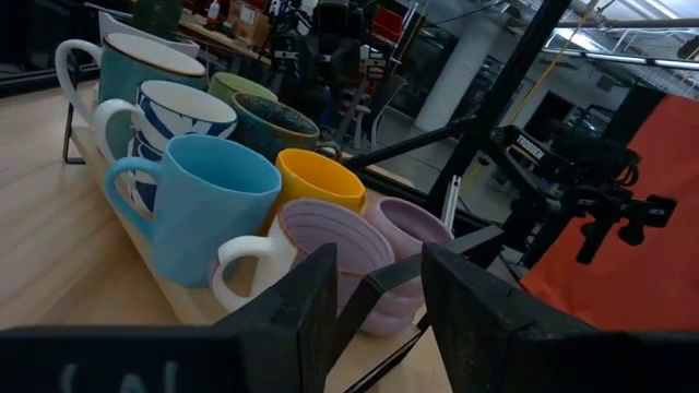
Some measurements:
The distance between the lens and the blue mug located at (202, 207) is 0.234 m.
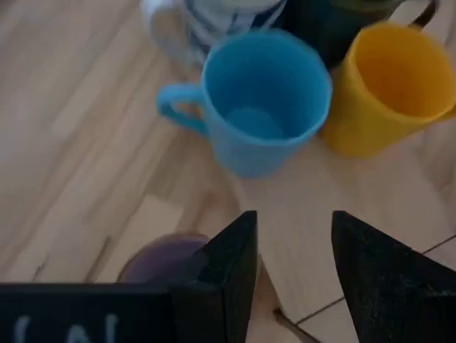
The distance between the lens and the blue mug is 0.275 m.
